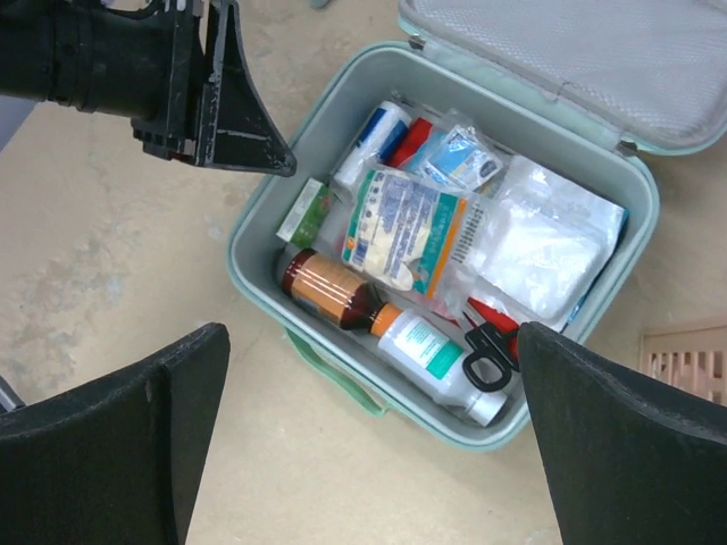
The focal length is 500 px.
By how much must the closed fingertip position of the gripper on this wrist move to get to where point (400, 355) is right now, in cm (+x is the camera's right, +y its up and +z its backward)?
(2.5, -4.4, -21.8)

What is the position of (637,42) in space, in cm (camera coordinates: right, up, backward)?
(19.4, 16.2, -34.2)

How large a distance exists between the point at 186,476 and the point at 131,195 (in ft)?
1.51

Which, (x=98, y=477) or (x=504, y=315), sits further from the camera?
(x=504, y=315)

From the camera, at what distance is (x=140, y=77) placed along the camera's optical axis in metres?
0.29

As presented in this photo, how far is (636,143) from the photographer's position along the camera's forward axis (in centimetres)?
31.6

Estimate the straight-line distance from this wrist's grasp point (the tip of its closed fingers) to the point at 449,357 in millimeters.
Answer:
222

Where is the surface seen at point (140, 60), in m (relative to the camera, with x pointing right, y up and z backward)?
(-0.127, 0.120, -0.284)

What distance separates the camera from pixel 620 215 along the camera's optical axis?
35.0 centimetres

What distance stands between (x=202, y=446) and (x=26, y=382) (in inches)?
19.28

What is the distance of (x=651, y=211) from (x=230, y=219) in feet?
1.17

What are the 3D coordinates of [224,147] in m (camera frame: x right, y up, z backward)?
(-0.092, 0.083, -0.329)

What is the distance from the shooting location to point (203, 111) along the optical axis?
301mm

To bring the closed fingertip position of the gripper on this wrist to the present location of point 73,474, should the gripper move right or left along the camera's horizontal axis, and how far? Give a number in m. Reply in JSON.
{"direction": "left", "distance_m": 0.047}

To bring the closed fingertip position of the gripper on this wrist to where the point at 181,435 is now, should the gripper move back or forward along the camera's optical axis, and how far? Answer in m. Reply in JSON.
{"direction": "back", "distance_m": 0.035}

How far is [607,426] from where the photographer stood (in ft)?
0.30

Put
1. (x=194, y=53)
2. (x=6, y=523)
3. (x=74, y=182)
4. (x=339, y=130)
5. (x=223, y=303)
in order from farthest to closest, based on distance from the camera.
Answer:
(x=74, y=182) → (x=223, y=303) → (x=339, y=130) → (x=194, y=53) → (x=6, y=523)

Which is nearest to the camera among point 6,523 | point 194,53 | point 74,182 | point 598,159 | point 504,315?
point 6,523

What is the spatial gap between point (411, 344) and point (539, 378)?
0.24 m

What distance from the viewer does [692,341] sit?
28.0 centimetres

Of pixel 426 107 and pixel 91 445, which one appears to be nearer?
pixel 91 445

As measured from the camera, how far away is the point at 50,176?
1.784 ft

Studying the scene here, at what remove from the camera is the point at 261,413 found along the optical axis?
0.44 metres

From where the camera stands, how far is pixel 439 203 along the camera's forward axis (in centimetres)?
37.5

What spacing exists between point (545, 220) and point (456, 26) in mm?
156

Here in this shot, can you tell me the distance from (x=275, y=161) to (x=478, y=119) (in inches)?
6.45
